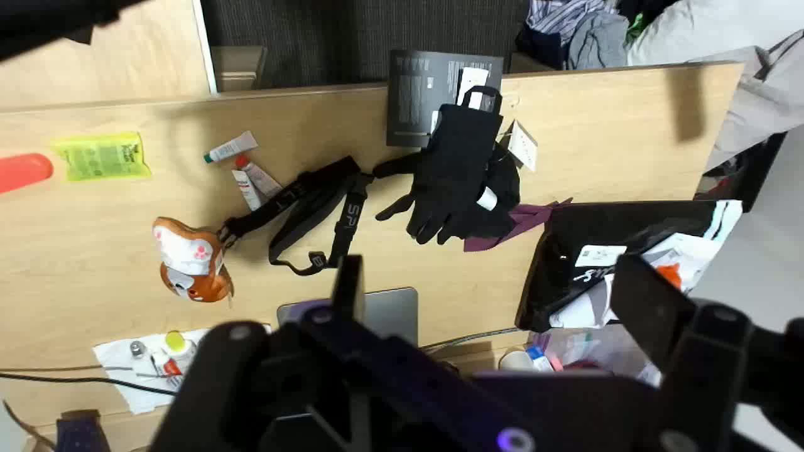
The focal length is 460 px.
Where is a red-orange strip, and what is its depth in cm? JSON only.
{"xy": [24, 173], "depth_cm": 57.5}
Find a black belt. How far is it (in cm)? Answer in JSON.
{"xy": [311, 211], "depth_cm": 67.6}
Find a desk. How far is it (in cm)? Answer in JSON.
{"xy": [603, 157], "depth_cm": 75.4}
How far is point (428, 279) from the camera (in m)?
0.818
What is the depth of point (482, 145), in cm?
63.3
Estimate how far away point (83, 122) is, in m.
0.564
